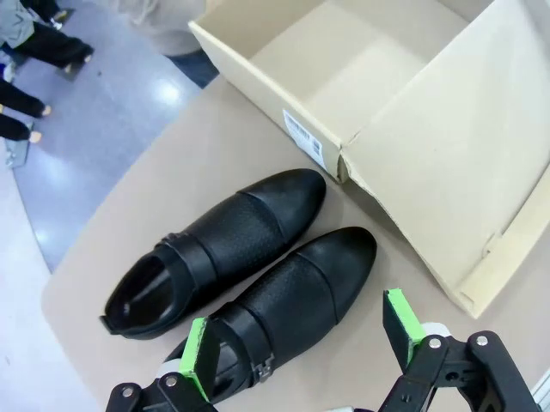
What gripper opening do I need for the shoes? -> 2.9 inches
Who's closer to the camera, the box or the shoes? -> The shoes
